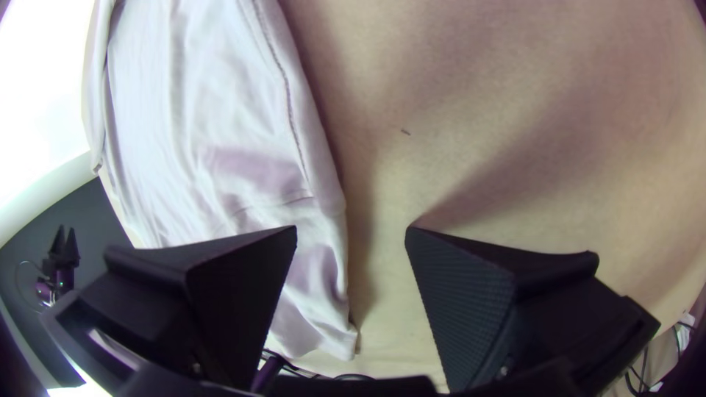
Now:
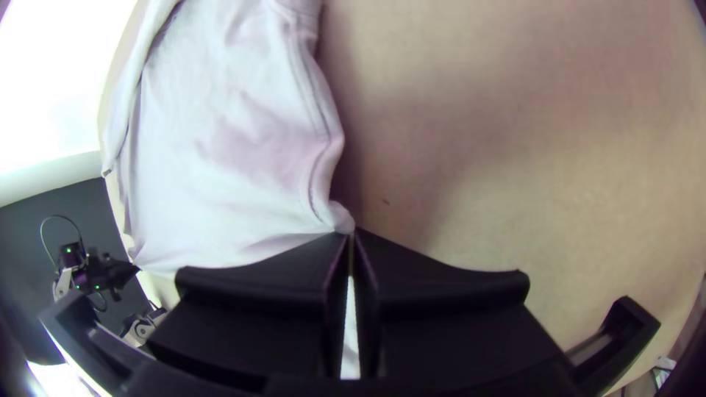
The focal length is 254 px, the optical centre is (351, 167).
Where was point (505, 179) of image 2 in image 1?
[558, 91]
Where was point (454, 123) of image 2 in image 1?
[486, 19]
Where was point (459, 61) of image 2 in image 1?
out of view
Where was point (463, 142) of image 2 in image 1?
[501, 43]
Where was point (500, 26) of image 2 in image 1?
out of view
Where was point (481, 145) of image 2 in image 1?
[524, 46]
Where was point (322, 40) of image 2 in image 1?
out of view
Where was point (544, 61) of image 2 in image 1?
out of view
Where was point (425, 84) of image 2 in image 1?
out of view
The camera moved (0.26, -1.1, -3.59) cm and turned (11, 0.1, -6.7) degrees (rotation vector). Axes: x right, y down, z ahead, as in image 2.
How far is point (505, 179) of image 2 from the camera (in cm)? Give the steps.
Match in image 1: (558, 91)
Lens distortion: too large to triangulate
Estimated depth ≈ 10.4 cm
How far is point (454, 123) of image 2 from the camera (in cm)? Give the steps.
Match in image 1: (486, 19)
Lens distortion: too large to triangulate
Estimated depth ≈ 11.0 cm
